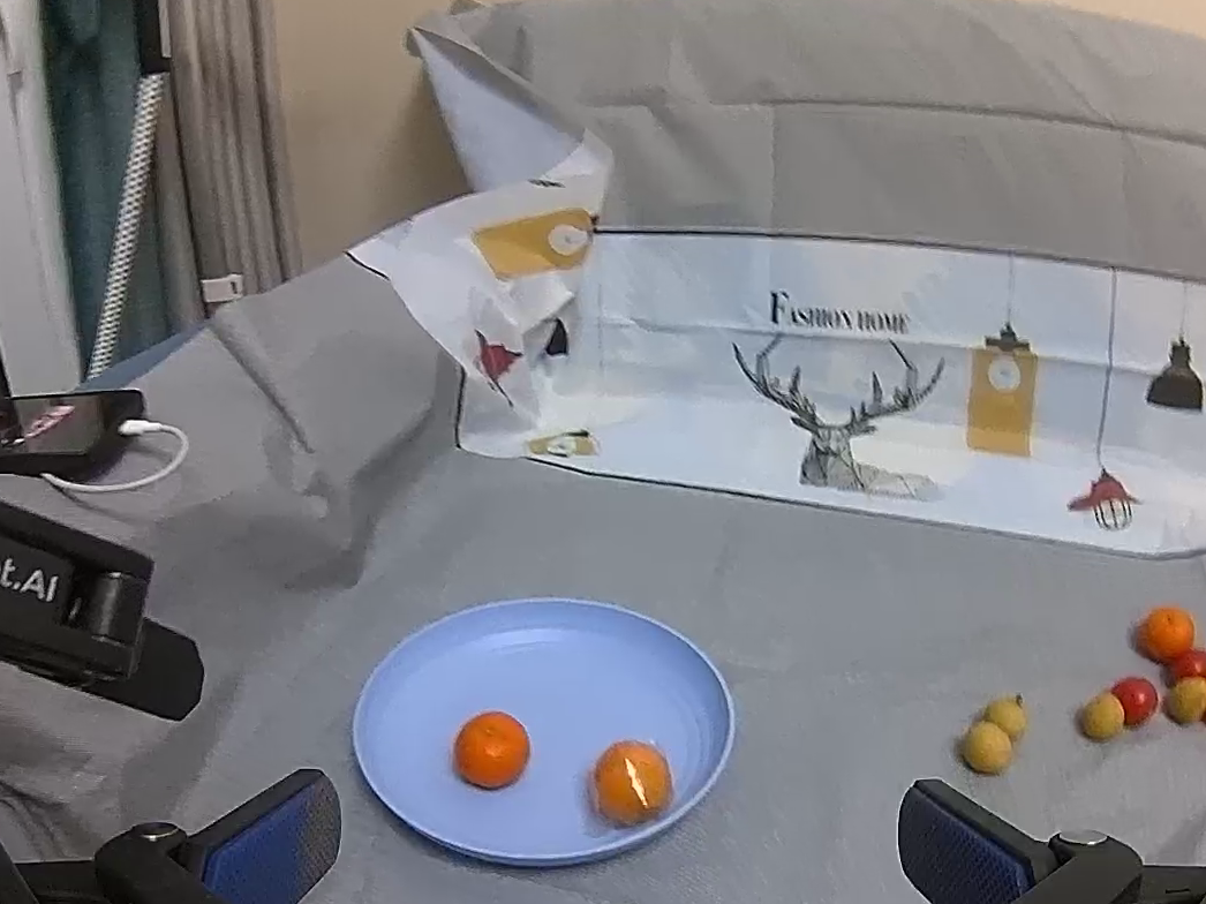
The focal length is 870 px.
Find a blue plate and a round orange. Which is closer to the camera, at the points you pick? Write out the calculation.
Blue plate: pixel (586, 677), depth ≈ 48.8 cm
Round orange: pixel (490, 744), depth ≈ 41.6 cm
Compare the depths: 41.6 < 48.8
Answer: round orange
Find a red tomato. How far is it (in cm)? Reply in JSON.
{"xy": [1137, 692], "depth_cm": 44.3}
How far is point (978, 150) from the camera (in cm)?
63.8
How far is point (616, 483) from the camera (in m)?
0.702
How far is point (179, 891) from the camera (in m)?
0.074
